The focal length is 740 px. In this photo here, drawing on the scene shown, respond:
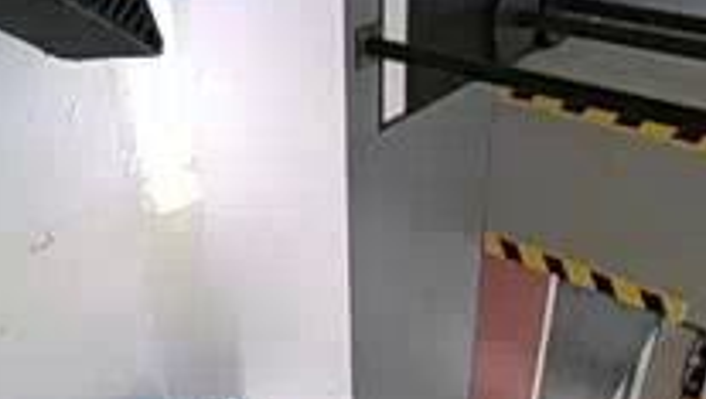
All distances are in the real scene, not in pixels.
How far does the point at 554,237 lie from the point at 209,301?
7.393ft

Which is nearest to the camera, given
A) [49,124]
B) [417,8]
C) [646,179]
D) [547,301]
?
[49,124]

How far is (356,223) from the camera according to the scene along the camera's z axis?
2.12 m

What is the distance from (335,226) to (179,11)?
25.0cm

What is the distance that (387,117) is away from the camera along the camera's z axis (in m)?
2.08

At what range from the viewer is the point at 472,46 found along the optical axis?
235.9 cm

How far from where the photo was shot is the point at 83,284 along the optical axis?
1.467 feet

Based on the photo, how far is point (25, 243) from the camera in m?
0.41

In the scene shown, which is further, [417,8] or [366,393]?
[366,393]

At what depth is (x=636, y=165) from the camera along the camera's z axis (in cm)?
235.2

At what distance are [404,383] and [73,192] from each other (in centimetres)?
238.3

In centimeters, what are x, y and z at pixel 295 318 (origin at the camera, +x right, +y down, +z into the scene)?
(-4.8, 10.2, 63.0)

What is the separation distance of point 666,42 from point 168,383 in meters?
2.08

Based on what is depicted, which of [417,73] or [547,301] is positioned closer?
[417,73]

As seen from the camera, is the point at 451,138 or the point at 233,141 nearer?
the point at 233,141

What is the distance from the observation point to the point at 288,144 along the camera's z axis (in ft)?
1.84

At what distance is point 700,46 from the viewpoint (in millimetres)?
2142

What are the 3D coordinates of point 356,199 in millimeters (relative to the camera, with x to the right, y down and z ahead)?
(14, 3, 2085)

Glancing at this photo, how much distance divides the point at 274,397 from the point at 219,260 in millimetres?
164

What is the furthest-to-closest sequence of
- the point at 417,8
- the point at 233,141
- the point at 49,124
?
the point at 417,8
the point at 233,141
the point at 49,124

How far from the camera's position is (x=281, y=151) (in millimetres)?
558

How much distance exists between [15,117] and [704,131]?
1372mm

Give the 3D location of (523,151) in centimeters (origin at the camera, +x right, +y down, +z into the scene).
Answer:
(60.8, -16.8, 259.6)
